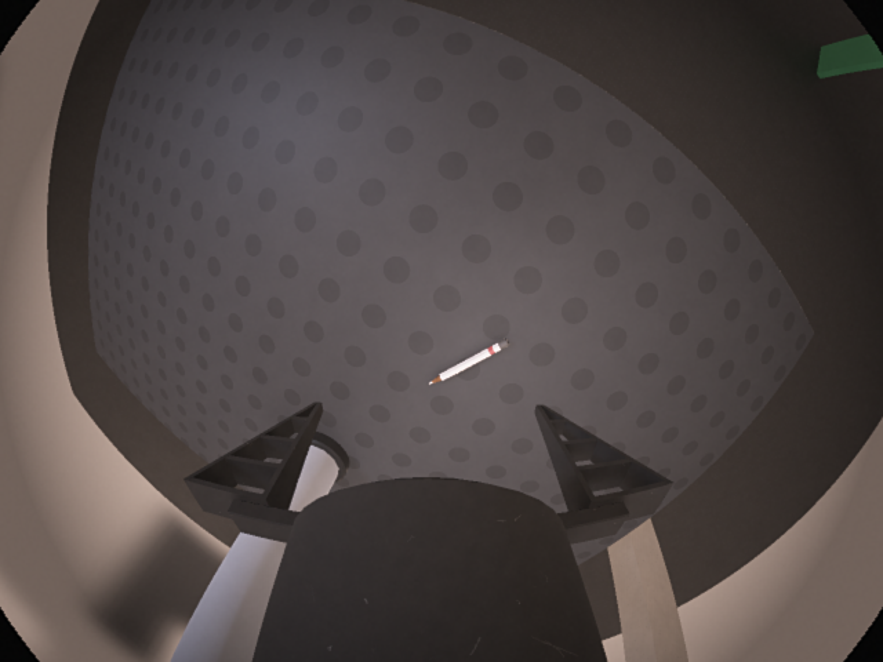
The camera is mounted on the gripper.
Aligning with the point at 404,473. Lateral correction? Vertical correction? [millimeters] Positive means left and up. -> [40, -264]
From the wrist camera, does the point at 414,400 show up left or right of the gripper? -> left
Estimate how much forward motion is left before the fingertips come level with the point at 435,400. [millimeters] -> 196
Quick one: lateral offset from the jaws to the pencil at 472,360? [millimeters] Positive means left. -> -42
